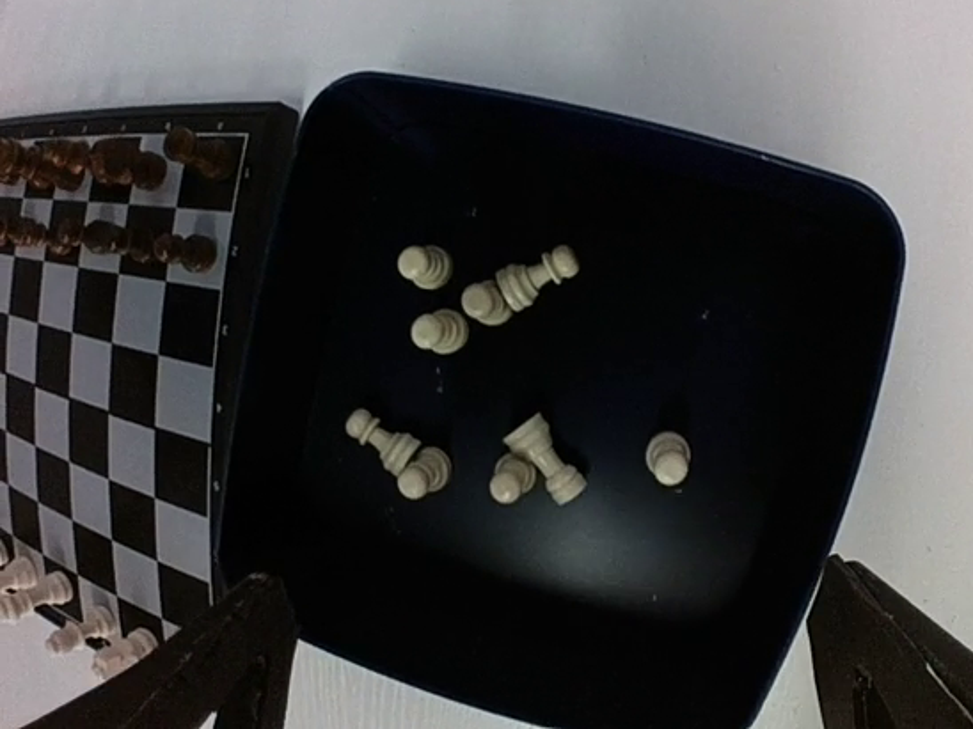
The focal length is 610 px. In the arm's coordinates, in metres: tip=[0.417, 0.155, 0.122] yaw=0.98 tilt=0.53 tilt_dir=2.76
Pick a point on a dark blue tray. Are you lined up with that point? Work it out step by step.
Dark blue tray: pixel (728, 311)
Where the gripper would land: (593, 467)
Error right in the picture ≈ 0.049 m
Error up in the picture ≈ 0.054 m
Picture right, in the arm's axes = (cos(yaw), sin(yaw)) = (cos(0.98), sin(0.98)) = (0.557, 0.830)
Picture up, in the arm's axes = (-sin(yaw), cos(yaw)) = (-0.830, 0.557)
Move = error right · picture right + error up · picture up = 0.049 · (0.557, 0.830) + 0.054 · (-0.830, 0.557) = (-0.018, 0.071) m
Target = tip + move = (0.417, 0.155) + (-0.018, 0.071) = (0.399, 0.226) m
Distance to move = √((-0.018)² + 0.071²) = 0.073 m
Lined up (within 0.02 m)? 0.073 ≥ 0.02, so no
